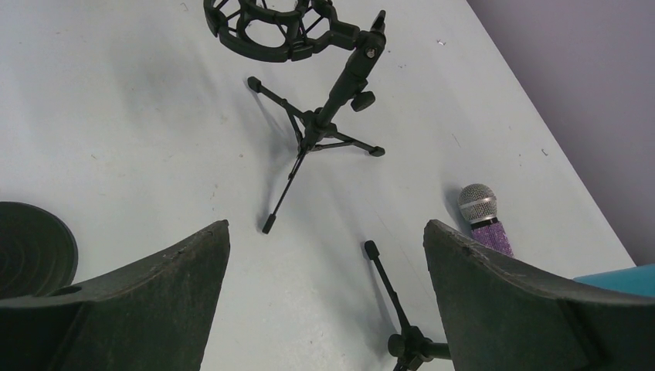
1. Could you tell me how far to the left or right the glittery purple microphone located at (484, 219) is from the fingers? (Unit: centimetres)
right by 20.8 cm
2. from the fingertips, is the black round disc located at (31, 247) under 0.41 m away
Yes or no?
yes
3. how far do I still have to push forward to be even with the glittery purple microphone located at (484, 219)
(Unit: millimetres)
169 mm
